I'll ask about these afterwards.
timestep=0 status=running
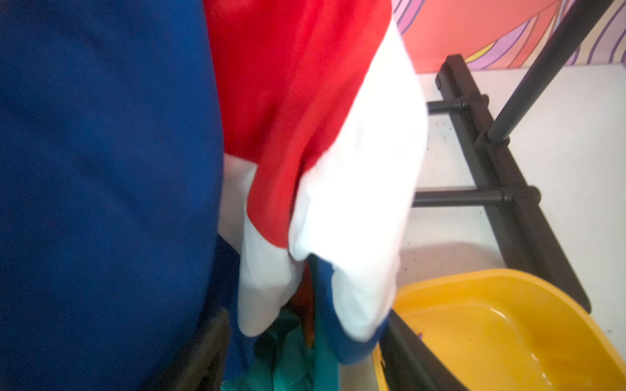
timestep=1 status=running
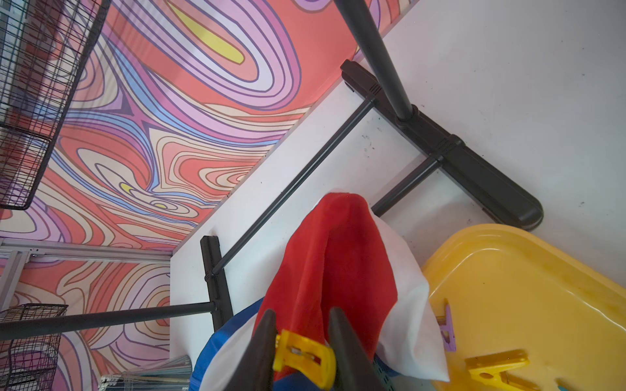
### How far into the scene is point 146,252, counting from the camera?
Roughly 823 millimeters.

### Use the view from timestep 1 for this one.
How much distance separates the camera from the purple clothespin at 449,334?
Roughly 265 millimeters.

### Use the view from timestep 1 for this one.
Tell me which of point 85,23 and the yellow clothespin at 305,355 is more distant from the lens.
Point 85,23.

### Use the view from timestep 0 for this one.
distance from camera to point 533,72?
Roughly 219 millimeters.

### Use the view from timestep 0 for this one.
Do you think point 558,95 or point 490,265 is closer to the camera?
Point 490,265.

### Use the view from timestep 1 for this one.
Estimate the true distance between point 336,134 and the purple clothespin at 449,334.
Roughly 332 millimeters.

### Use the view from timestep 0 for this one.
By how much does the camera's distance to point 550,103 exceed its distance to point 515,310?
Roughly 145 millimeters.

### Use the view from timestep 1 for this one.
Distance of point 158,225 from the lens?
Roughly 737 millimeters.

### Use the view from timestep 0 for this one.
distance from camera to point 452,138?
Roughly 351 millimeters.

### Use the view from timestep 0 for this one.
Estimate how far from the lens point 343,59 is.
Roughly 64 millimeters.

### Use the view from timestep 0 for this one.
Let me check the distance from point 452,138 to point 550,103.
Roughly 169 millimeters.

